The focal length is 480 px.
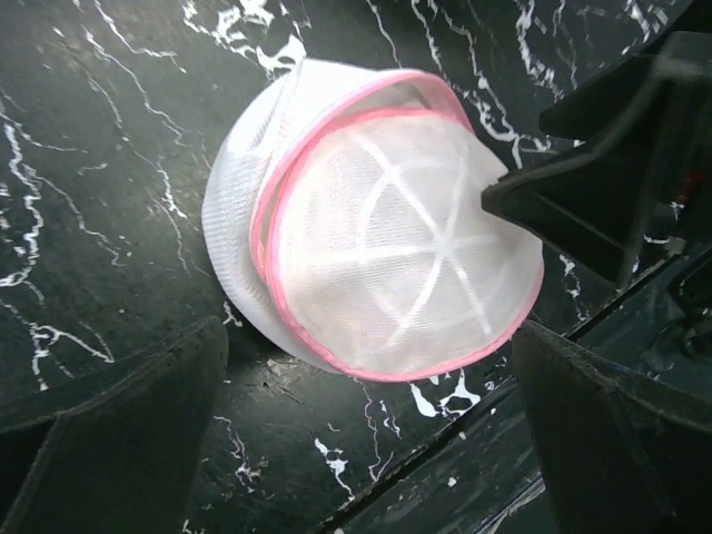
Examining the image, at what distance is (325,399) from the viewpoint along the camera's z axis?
0.280m

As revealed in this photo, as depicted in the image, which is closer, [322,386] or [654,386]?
[654,386]

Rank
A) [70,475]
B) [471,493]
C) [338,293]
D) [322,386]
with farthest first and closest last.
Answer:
[471,493] > [322,386] > [338,293] > [70,475]

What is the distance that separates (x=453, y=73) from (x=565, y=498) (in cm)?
26.4

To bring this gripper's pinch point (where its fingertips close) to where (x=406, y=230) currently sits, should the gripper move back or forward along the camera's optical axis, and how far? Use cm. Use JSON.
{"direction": "forward", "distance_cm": 8.2}

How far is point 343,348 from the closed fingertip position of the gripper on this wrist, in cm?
8.9

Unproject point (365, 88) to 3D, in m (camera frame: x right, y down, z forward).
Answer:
(0.005, -0.080, 0.216)

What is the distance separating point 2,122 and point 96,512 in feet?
0.750

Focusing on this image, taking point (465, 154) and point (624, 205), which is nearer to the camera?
point (624, 205)

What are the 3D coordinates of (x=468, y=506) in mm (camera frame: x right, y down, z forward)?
(74, 156, 308)

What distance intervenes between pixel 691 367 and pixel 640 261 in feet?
0.316

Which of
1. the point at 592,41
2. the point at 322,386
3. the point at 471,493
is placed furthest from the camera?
the point at 592,41

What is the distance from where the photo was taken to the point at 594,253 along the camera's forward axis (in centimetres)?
20.7

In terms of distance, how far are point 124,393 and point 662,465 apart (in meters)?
0.093

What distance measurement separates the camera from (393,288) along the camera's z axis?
233 mm

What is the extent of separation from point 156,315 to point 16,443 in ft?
0.656

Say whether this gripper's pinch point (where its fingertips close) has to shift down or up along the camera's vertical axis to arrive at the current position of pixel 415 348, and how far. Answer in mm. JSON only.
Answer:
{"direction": "down", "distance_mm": 23}

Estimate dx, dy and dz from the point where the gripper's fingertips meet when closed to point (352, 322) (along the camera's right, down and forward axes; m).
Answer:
(-0.006, 0.007, 0.082)

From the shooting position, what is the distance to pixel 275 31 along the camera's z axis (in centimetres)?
27.3

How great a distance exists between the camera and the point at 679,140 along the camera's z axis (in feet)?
0.480

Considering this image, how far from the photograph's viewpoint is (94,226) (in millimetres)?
248

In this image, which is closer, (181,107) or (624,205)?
(624,205)

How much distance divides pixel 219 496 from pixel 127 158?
7.37 inches

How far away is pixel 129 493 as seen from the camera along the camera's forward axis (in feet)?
0.306

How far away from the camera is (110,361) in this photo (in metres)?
0.250

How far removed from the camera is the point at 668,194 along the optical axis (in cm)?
16.1

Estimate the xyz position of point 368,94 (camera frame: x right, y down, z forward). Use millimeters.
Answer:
(6, -80, 222)
